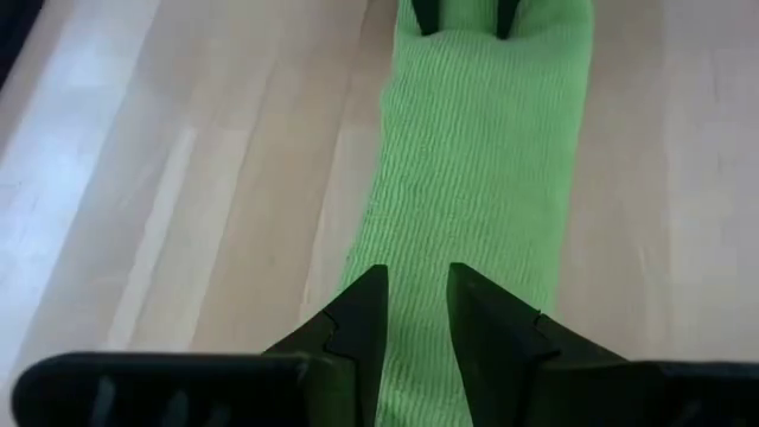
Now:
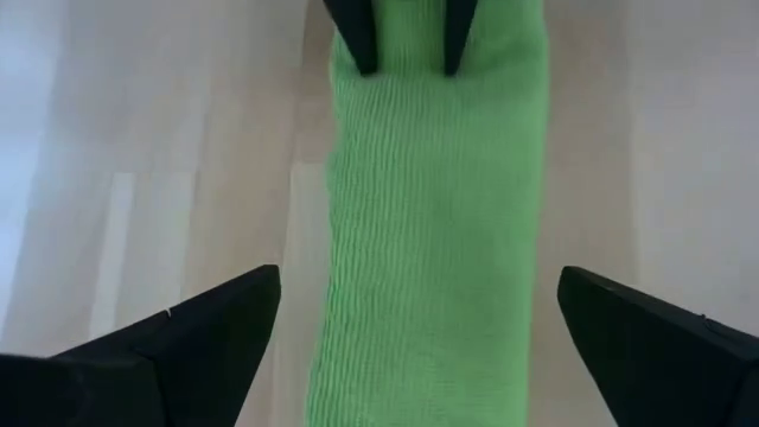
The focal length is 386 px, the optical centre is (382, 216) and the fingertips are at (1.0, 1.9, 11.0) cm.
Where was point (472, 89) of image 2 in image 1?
[521, 45]
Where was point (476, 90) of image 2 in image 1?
[524, 46]
